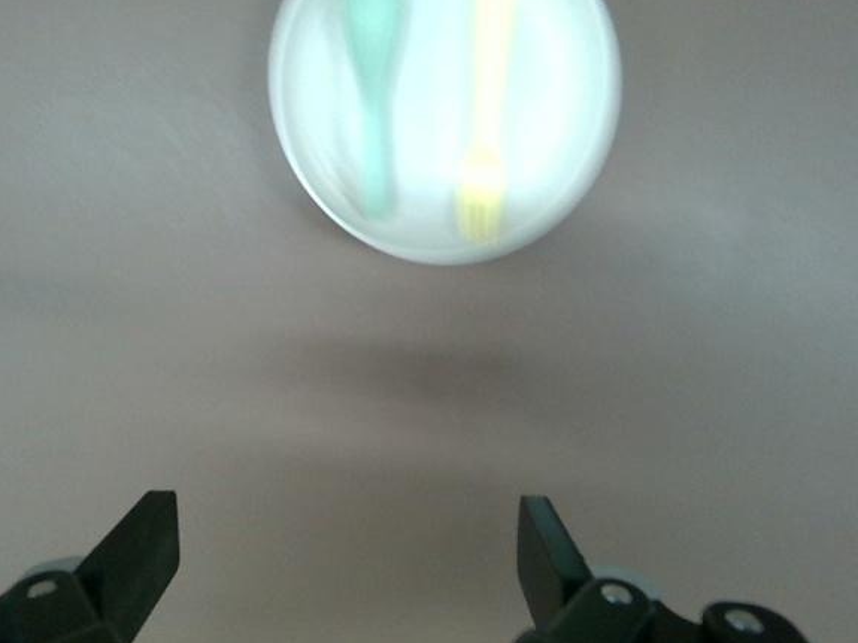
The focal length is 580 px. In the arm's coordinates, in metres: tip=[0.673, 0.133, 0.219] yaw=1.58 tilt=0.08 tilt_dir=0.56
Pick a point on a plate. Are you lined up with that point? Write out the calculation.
Plate: pixel (567, 79)
Spot straight below the gripper: (356, 354)
Gap right in the picture ≈ 0.134 m
Gap up in the picture ≈ 0.170 m
Picture right, in the arm's axes = (cos(yaw), sin(yaw)) = (cos(1.58), sin(1.58)) = (-0.009, 1.000)
Picture up, in the arm's axes = (-sin(yaw), cos(yaw)) = (-1.000, -0.009)
Move = gap right × picture right + gap up × picture up = 0.134 × (-0.009, 1.000) + 0.170 × (-1.000, -0.009) = (-0.171, 0.132) m
New position = tip + move = (0.673, 0.133) + (-0.171, 0.132) = (0.502, 0.265) m
Distance to move = √((-0.171)² + 0.132²) = 0.216 m
Lined up (within 0.02 m)? 0.216 ≥ 0.02, so no
